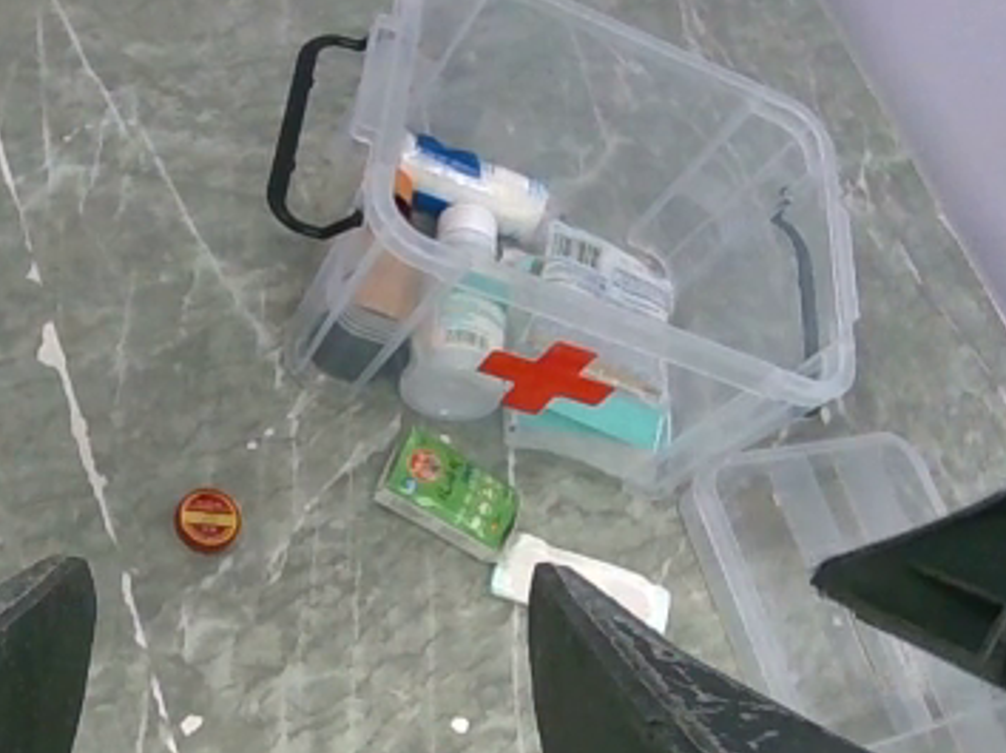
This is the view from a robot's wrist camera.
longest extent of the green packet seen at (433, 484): 6.0 centimetres
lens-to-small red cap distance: 44.8 centimetres
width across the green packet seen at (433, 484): 3.4 centimetres
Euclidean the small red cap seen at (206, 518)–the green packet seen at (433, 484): 9.8 centimetres
